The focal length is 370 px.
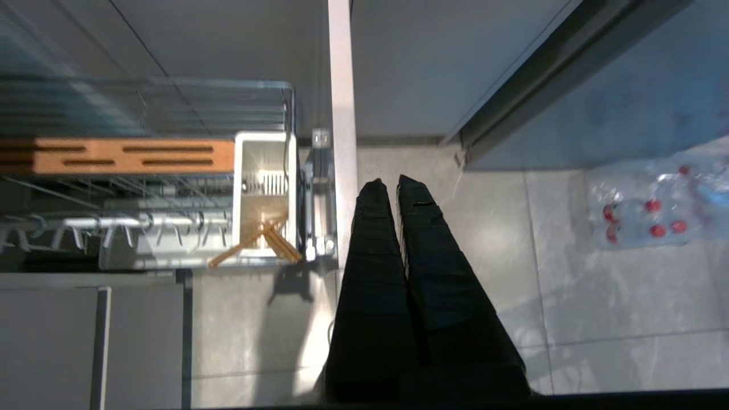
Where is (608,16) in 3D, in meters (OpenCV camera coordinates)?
(0.343, -0.273, 0.511)

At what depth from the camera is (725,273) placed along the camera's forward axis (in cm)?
114.5

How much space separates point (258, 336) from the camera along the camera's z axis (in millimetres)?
966

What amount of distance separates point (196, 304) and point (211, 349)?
0.119 m

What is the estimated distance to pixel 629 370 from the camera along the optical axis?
1073 mm

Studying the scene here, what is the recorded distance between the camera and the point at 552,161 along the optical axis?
3.393 ft

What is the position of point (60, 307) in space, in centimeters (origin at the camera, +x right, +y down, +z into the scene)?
(-38.6, 12.1, 47.1)

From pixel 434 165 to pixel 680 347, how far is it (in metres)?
0.917

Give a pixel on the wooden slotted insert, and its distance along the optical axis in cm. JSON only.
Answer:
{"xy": [120, 155], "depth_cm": 45.9}

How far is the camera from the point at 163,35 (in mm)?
552

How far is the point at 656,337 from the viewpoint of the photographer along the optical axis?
1.095 m

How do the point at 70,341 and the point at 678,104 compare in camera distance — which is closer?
the point at 70,341

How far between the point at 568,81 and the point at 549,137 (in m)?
0.246

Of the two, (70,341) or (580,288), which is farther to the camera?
(580,288)

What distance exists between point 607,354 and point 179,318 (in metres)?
1.171

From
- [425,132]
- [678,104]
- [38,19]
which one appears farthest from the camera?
[425,132]

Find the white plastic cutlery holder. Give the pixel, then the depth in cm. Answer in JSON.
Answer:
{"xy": [265, 191], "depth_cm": 47.5}

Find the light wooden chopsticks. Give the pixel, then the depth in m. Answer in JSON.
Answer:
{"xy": [282, 245], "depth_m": 0.440}

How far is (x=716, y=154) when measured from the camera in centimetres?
99.2

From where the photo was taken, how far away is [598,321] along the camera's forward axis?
1081 millimetres
